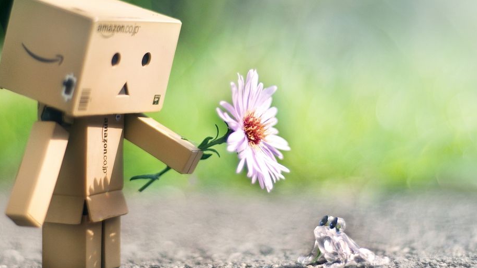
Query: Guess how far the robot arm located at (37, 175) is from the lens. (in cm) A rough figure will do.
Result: 30 cm
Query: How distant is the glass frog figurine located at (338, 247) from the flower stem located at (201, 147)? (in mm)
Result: 49 mm
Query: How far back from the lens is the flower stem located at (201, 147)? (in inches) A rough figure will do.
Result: 13 in
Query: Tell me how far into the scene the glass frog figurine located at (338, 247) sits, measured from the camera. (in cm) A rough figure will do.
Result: 32 cm
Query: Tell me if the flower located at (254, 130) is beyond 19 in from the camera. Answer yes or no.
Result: no
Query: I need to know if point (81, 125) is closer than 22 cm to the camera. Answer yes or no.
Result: no
